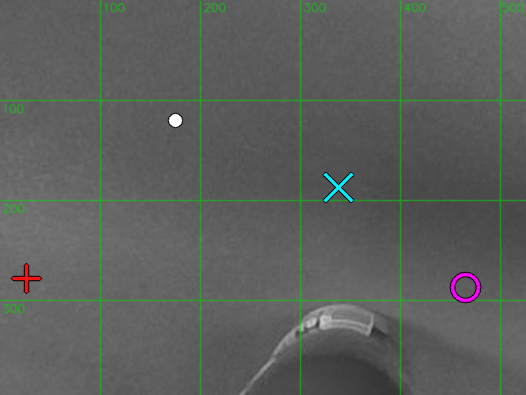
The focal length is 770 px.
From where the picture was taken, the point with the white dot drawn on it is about 29.7cm away.
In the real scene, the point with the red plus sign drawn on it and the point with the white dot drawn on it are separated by 8.4cm, point to point.
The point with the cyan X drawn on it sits 28.7cm from the camera.
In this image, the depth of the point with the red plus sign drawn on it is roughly 30.3cm.
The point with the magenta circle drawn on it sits 27.9cm from the camera.
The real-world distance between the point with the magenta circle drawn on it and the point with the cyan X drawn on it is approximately 6.0cm.
